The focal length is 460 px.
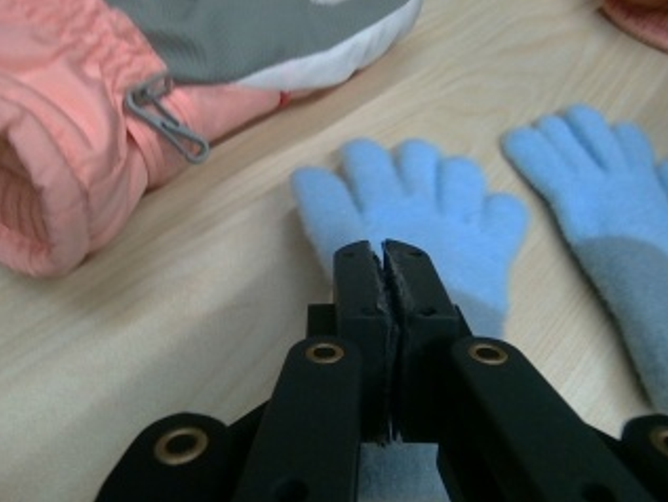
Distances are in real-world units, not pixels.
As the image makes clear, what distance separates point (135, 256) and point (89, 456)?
59mm

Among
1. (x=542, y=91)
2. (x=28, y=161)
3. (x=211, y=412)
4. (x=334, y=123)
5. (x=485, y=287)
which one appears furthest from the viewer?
(x=542, y=91)

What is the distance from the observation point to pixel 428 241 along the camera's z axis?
16.3cm

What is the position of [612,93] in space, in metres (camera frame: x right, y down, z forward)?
(0.144, -0.081, 0.234)

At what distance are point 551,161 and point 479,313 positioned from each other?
0.086 m

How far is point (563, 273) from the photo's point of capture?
0.175 meters

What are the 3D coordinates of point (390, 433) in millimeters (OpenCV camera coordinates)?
(11, 34, 85)

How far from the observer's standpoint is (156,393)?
13.0 cm

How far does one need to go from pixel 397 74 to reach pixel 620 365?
0.149 metres

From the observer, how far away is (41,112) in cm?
10.4

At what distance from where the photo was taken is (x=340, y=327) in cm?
8.2

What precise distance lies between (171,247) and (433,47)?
0.158 metres

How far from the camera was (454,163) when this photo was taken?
0.605 feet

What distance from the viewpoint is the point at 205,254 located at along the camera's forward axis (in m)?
0.151

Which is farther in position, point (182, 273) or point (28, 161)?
point (182, 273)

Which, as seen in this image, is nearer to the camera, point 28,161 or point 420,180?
point 28,161

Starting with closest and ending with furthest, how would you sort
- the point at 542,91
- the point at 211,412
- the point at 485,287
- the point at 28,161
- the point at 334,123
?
1. the point at 28,161
2. the point at 211,412
3. the point at 485,287
4. the point at 334,123
5. the point at 542,91

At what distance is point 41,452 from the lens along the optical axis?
11.8 centimetres

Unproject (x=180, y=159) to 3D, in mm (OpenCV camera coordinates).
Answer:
(-48, -28, 142)

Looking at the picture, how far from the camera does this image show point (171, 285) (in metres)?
0.144

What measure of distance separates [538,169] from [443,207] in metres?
0.051

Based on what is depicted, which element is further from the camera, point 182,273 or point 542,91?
point 542,91

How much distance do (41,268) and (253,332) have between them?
2.38 inches
